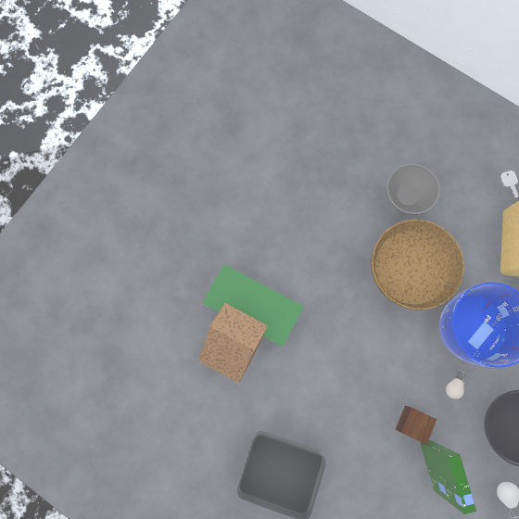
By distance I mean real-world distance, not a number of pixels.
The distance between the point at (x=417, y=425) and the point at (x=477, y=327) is 18.6 cm.
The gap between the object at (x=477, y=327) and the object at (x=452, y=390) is 1.6 cm.
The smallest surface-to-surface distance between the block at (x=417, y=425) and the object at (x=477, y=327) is 9.6 cm.
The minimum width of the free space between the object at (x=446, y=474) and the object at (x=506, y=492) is 7.3 cm.
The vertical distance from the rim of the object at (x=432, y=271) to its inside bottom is 3.1 cm.
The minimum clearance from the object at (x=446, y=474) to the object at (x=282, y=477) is 14.8 cm.
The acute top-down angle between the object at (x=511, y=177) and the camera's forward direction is 13°.
